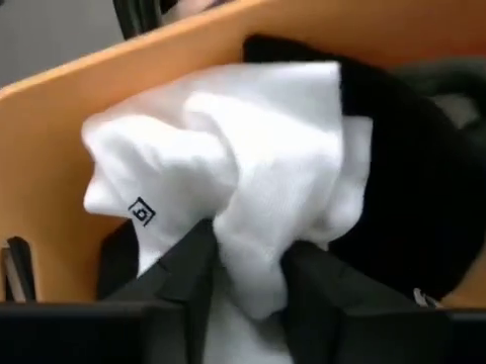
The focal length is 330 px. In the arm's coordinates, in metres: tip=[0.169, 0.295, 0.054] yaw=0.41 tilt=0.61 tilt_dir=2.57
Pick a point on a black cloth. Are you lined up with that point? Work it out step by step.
Black cloth: at (438, 192)
Going straight down, the gripper lands at: (241, 242)
Error right in the image: about 0.061 m
Error up in the image: about 0.016 m
Image right, in the arm's axes = (cos(yaw), sin(yaw)) = (cos(0.41), sin(0.41)) = (0.917, 0.399)
Image up, in the arm's axes = (-sin(yaw), cos(yaw)) = (-0.399, 0.917)
Move = error right * image right + error up * image up = 0.061 * (0.917, 0.399) + 0.016 * (-0.399, 0.917) = (0.050, 0.039) m
New position = tip + move = (0.169, 0.295) + (0.050, 0.039) = (0.219, 0.334) m
Distance to move = sqrt(0.050^2 + 0.039^2) = 0.063 m
Lined up (within 0.02 m)? 0.063 >= 0.02, so no
